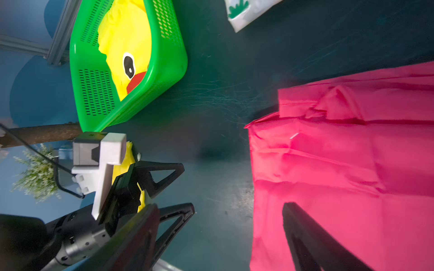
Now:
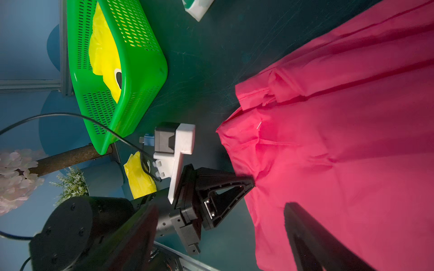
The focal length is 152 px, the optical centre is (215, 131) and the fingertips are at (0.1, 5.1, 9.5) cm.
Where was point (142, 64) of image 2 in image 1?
[167, 56]
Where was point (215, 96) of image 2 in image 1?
[235, 105]
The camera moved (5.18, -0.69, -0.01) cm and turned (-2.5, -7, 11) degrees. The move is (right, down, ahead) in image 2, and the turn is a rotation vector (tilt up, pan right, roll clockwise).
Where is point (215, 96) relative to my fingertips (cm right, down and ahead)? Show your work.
Same point in image 1: (235, 105)
Lens distortion: small
With the camera's turn undone = (235, 105) rotated by (2.5, 7, -11) degrees = (248, 92)
Shift in x = 248 - 215 = 33 px
Pixels from centre = 248 - 215 = 33 px
Depth = (focal length · move right - pixels from centre · move ahead) / shift = (152 · 5.18 - 33 · (-0.01)) / 33 = (787.36 - (-0.33)) / 33 = 787.69 / 33 = 23.9 cm
Right of the camera ≈ 0.0 cm
Down from the camera ≈ -5.2 cm
From the fingertips = (right, down, depth) - fingertips = (0.0, -5.2, 23.9) - (0.1, 5.1, 9.5) = (-0.1, -10.3, 14.4) cm
Would closing now pinch that exact spot? no
